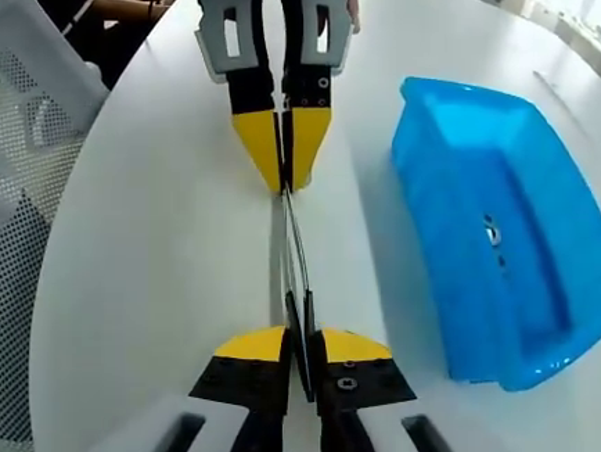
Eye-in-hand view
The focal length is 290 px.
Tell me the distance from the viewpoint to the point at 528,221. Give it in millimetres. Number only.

163

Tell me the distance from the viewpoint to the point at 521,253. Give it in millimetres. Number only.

151

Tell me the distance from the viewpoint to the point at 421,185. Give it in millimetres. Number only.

148

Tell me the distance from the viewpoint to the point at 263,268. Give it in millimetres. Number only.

143

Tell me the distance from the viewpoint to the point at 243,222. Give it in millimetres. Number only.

155

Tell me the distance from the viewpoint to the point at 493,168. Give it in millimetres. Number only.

185

